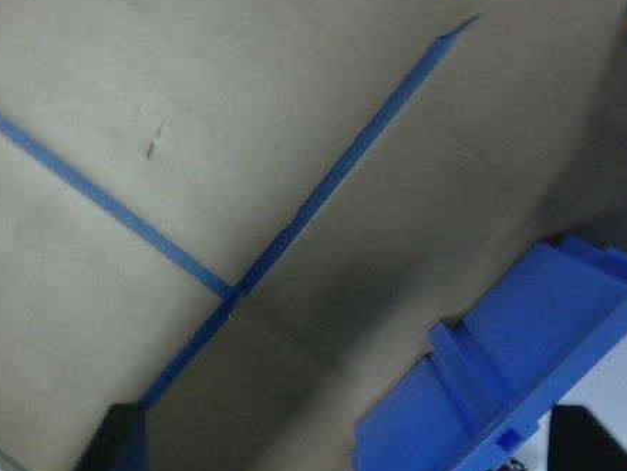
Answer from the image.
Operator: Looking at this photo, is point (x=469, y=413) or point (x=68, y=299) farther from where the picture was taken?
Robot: Point (x=68, y=299).
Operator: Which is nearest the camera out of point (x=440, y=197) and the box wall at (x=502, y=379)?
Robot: The box wall at (x=502, y=379).
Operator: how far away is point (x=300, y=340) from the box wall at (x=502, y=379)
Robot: 0.140 metres.
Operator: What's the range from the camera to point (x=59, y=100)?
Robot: 0.397 metres.
